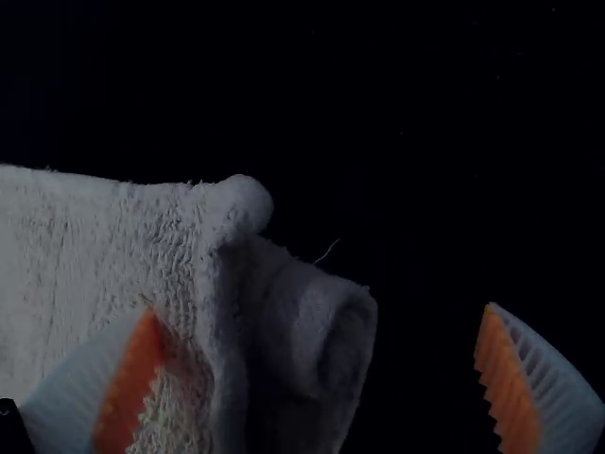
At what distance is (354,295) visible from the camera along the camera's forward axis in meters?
0.109

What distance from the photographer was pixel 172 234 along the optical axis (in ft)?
0.379

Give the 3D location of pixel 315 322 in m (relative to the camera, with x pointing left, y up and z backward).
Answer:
(-0.001, -0.017, -0.102)

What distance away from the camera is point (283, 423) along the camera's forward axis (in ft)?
0.360

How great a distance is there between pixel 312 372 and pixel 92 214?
74mm

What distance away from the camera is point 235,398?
9.9 cm

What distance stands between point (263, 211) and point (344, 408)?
4.8 centimetres

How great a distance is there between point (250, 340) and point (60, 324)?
0.210ft

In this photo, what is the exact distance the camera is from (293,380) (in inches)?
4.11

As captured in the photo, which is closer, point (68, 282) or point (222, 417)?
point (222, 417)

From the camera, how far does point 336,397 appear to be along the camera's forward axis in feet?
0.368

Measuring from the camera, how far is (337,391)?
0.112 m

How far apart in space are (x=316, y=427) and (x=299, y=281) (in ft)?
0.111

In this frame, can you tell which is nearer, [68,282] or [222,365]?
[222,365]

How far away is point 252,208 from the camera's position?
0.333 feet

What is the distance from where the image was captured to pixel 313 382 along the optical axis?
104mm

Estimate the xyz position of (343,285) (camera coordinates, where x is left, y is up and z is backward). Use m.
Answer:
(-0.007, -0.010, -0.107)

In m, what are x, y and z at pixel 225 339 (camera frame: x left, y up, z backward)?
(0.016, -0.020, -0.100)

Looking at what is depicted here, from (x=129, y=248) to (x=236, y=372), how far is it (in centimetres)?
4.5
